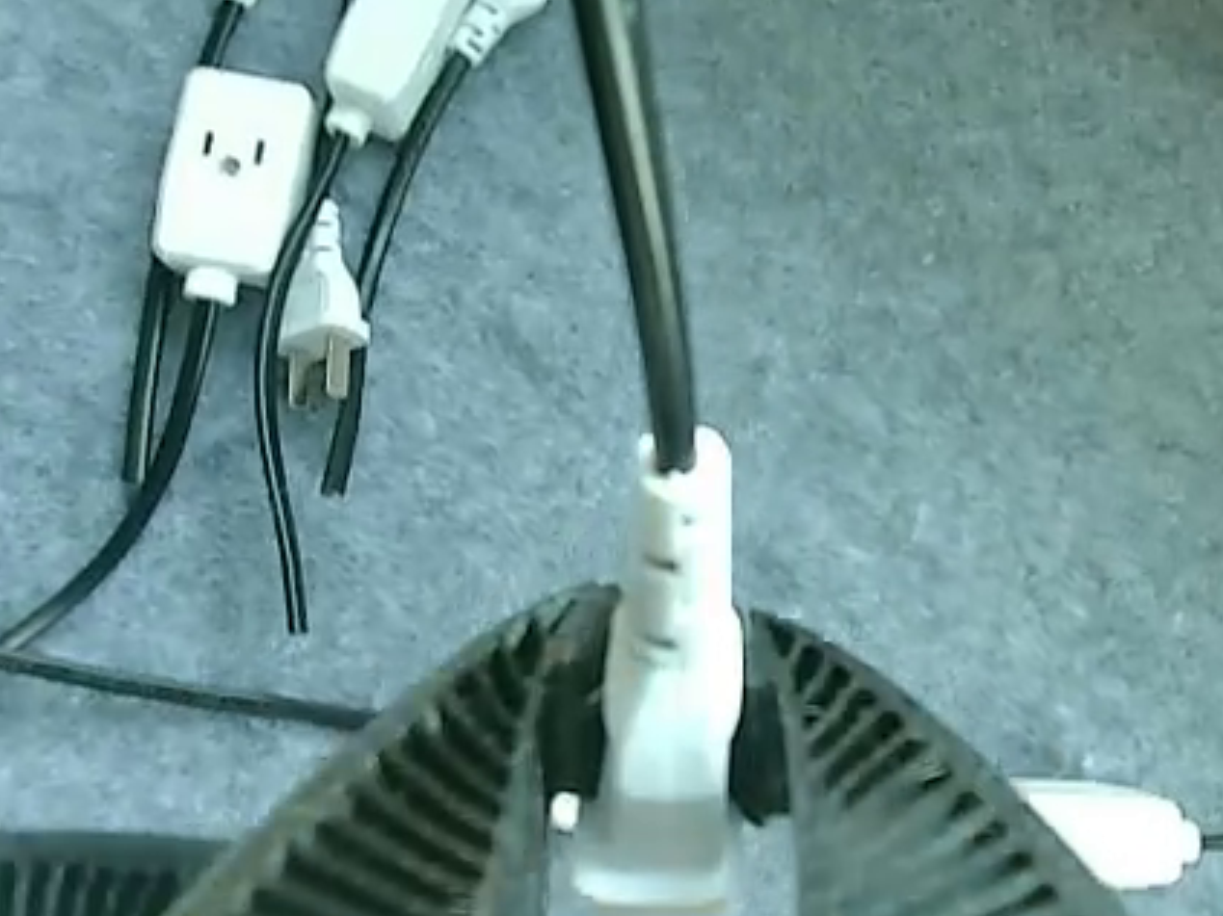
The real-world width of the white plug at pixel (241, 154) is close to 3.2 centimetres.
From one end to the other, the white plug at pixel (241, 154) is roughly 5.7 centimetres.
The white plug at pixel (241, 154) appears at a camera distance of 31.7 centimetres.
